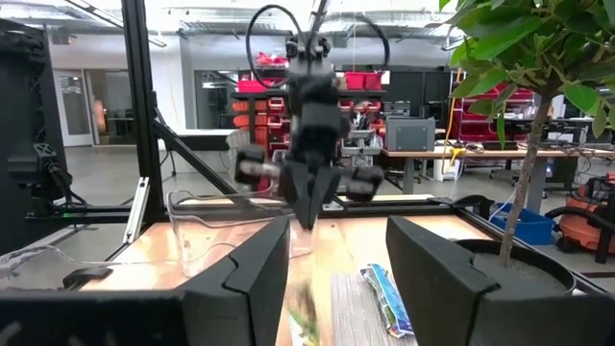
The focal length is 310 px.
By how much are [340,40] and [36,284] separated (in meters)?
4.474

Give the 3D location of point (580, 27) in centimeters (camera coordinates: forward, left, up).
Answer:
(20.9, -18.5, 10.0)

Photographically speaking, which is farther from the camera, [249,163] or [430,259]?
[249,163]

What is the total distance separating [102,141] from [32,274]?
4881mm

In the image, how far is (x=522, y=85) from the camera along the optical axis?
0.877 feet

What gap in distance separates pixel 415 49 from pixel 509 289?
5.082 metres

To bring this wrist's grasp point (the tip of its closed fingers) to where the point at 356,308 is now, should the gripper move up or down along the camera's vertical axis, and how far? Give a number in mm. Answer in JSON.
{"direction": "down", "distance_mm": 163}

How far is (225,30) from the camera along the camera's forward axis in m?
4.632

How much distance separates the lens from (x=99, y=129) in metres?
4.500

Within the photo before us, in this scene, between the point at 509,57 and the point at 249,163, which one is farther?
the point at 249,163

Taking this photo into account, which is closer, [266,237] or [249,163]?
[266,237]

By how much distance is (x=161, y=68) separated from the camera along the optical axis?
4533mm

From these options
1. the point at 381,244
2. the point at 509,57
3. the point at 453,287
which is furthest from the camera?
the point at 381,244

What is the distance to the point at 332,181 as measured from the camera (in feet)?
1.242

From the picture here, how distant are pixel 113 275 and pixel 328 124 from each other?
409mm

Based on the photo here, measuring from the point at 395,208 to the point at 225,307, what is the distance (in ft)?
2.635

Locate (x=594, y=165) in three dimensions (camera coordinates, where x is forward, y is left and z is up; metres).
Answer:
(3.188, -2.962, 0.088)

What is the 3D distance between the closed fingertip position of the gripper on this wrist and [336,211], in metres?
0.687

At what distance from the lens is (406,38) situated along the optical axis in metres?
4.503

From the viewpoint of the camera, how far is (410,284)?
0.283 ft

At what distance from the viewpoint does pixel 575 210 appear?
2.281 m

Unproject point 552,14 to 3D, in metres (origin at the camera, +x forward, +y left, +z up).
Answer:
(0.214, -0.170, 0.111)

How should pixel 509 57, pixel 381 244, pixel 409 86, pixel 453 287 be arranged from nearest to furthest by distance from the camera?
pixel 453 287
pixel 509 57
pixel 381 244
pixel 409 86

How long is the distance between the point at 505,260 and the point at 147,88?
0.714m

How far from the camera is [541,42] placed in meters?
0.226

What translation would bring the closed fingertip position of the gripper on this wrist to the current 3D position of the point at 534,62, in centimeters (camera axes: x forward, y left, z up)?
(13.1, -16.6, 10.6)

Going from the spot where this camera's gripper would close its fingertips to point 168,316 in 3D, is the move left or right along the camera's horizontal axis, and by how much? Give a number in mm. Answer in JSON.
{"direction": "left", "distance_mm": 26}
